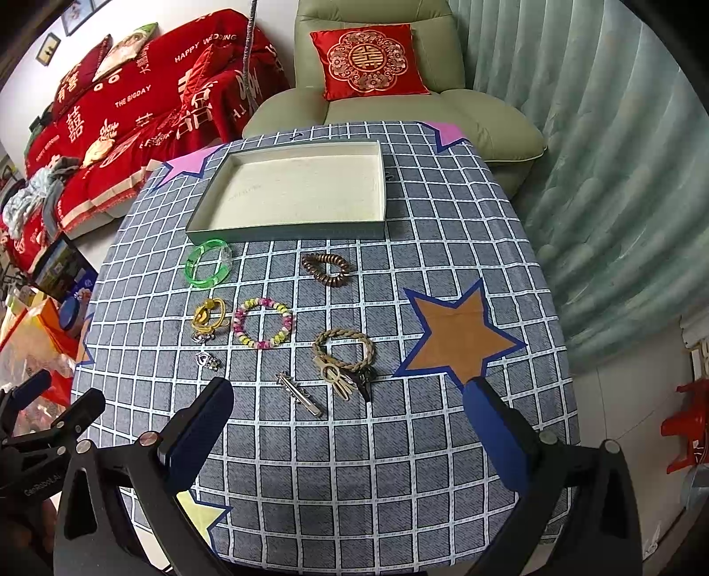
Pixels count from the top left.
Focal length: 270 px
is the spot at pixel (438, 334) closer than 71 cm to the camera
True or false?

true

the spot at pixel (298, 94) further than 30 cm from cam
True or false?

true

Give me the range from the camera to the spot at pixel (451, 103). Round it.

76 cm

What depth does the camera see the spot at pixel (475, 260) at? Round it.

33 cm

